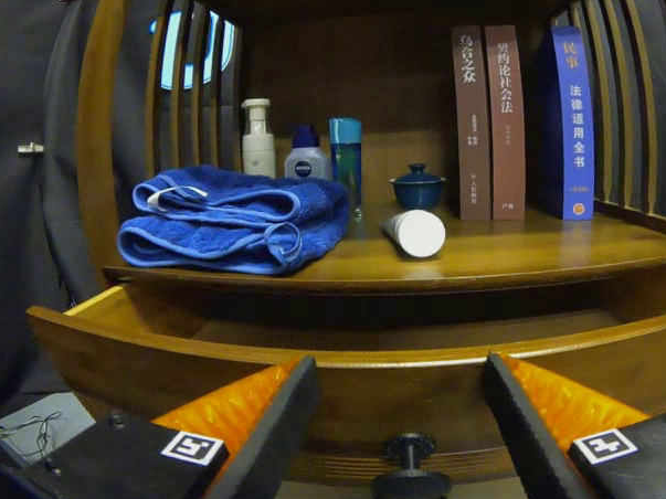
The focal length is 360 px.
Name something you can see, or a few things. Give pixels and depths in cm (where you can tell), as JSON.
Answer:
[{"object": "white pump bottle", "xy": [259, 138], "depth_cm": 44.9}, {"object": "dark blue lidded cup", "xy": [420, 187], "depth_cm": 43.0}, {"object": "folded blue towel", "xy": [231, 219], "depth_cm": 26.7}, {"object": "wooden drawer", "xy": [663, 346]}, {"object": "small white bottle", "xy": [305, 157], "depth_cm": 46.2}, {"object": "white tube", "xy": [415, 232], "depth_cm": 26.5}]

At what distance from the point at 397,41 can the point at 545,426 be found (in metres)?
0.600

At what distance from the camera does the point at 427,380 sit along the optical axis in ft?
0.462

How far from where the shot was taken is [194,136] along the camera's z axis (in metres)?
0.434

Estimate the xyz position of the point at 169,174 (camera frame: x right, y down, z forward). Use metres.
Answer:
(-0.159, -0.076, 0.315)

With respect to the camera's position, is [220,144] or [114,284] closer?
[114,284]

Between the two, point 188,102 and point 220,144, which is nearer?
point 188,102

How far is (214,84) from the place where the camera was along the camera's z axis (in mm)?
456

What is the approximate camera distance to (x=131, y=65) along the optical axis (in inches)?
33.66

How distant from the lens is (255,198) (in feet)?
0.943

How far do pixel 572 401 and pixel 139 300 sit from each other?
333 mm

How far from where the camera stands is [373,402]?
14.8 centimetres

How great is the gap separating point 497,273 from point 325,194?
0.169 metres

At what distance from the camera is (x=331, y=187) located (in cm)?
34.6

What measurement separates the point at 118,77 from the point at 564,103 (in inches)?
46.82

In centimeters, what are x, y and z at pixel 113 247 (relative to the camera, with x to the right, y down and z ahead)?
(-20.7, 0.4, 29.2)

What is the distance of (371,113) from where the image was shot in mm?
529

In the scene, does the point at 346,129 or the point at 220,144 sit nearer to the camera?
the point at 346,129
